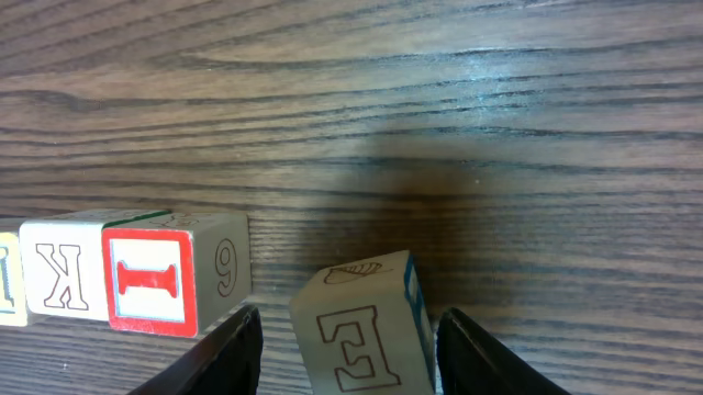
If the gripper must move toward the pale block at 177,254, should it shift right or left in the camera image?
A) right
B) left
B) left
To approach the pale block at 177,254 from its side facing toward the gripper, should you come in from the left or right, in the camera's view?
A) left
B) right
B) right
